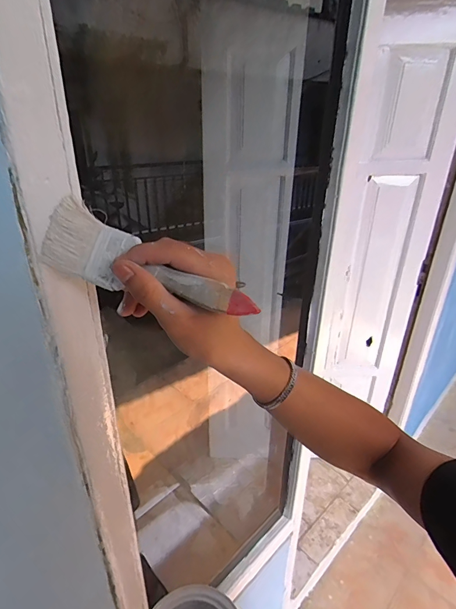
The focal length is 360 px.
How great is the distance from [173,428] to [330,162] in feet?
6.344

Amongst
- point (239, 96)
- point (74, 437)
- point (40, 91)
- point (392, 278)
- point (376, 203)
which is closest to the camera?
point (40, 91)

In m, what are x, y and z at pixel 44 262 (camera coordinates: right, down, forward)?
(-0.151, -0.035, 0.298)

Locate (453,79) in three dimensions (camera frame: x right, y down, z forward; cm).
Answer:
(64.4, -64.2, 103.2)

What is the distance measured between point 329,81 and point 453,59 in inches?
29.20

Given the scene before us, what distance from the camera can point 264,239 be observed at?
1337 millimetres

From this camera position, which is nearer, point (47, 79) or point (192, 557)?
point (47, 79)

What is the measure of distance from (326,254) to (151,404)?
179.6 centimetres

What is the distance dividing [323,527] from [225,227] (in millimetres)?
1272

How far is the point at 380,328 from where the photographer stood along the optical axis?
1466mm

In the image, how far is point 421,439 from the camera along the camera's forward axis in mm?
2042

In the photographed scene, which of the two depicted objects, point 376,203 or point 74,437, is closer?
point 74,437

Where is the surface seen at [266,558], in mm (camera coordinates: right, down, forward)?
(99, 650, 924)

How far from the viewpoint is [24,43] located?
0.807ft

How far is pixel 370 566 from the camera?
1473 millimetres

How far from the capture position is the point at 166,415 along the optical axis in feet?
7.138

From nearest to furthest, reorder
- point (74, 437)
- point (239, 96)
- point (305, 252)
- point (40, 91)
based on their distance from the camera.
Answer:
1. point (40, 91)
2. point (74, 437)
3. point (305, 252)
4. point (239, 96)

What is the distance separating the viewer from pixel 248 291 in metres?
1.415

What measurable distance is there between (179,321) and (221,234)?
3.322ft

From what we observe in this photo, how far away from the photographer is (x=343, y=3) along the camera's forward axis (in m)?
0.502

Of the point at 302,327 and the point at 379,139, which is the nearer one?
the point at 302,327

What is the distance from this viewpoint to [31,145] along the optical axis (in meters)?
0.266

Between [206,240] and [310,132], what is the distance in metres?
0.742
